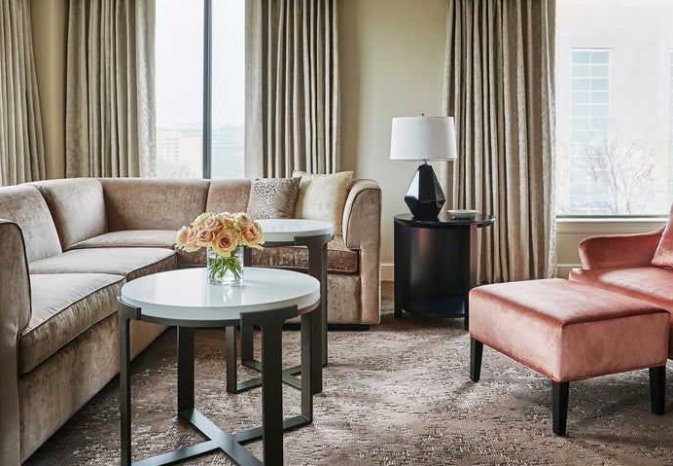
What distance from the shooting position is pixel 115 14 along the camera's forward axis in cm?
531

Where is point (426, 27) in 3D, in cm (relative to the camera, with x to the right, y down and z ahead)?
(70, -160, 538)

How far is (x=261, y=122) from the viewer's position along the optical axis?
5.33m

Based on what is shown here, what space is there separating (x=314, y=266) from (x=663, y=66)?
152 inches

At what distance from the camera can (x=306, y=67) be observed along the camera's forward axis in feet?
17.3

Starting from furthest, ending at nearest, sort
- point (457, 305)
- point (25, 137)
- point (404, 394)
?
point (25, 137), point (457, 305), point (404, 394)

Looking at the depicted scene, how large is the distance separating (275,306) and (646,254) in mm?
2162

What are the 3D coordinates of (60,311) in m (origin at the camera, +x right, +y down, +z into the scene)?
(-0.94, 0.27, 2.45)

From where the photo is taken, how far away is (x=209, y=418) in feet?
8.63

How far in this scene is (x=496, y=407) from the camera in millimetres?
2729

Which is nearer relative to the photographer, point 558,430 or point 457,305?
point 558,430

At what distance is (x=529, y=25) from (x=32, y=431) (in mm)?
4438

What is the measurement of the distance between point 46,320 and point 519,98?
13.0 ft

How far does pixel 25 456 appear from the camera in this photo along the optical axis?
7.10 ft

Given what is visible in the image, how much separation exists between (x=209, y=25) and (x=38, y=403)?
3953 millimetres

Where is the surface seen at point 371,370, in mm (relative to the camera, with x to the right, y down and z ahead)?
(165, 629, 3229)

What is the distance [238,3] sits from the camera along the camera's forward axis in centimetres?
551

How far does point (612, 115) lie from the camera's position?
18.2 ft

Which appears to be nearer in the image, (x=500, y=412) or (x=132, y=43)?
(x=500, y=412)

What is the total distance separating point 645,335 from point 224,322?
1550 millimetres

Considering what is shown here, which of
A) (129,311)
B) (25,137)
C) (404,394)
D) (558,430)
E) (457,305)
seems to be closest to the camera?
(129,311)

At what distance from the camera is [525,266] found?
5367 millimetres

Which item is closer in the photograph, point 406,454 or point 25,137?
point 406,454
